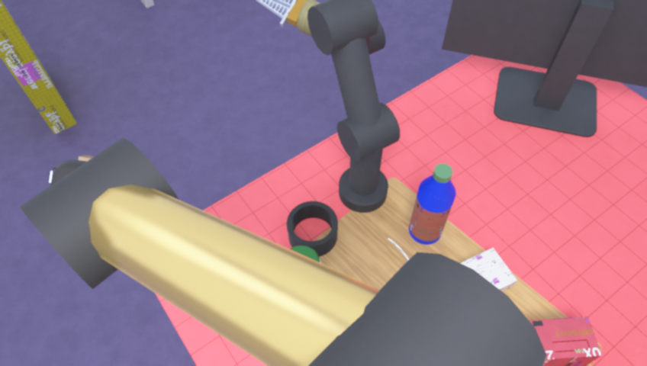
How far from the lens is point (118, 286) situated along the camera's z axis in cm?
186.0

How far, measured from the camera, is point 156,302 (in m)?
1.824

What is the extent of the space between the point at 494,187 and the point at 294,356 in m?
0.859

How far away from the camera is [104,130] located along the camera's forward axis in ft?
7.448

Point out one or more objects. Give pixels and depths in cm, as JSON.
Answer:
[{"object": "monitor", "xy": [557, 48], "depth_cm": 104.8}, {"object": "bottle", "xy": [432, 206], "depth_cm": 86.5}]

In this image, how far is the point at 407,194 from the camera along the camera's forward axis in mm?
1041

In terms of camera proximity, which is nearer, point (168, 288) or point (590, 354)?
point (168, 288)

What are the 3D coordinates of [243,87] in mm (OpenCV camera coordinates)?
(-371, -446, 2403)

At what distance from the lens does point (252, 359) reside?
2.837ft

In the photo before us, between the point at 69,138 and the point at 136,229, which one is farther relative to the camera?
the point at 69,138

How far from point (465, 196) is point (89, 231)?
790 mm

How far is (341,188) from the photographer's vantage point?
1010mm

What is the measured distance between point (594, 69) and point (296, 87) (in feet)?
4.963

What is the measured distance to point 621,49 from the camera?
101.3 centimetres

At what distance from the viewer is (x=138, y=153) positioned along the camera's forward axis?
429 mm

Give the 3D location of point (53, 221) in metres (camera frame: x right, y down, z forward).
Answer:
(-0.207, 0.029, 0.394)

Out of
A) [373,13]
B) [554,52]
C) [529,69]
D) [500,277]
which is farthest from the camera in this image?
[529,69]

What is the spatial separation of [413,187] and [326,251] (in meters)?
0.231
